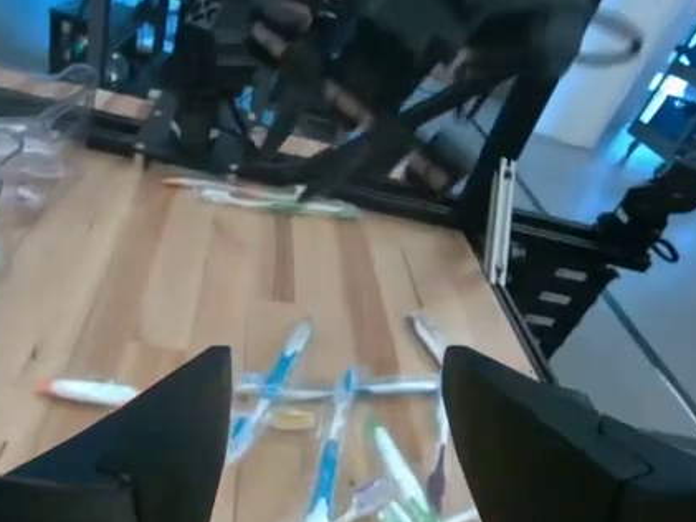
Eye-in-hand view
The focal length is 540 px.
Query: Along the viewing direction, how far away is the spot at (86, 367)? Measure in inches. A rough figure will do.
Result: 14 in
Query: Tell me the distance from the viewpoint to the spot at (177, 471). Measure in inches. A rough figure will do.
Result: 3 in
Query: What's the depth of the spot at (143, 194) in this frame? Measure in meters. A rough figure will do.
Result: 0.56 m
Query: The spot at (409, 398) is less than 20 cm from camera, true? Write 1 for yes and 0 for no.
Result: 0
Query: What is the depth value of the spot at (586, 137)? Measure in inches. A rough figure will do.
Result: 173 in
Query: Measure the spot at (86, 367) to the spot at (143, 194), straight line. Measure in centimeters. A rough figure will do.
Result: 25 cm
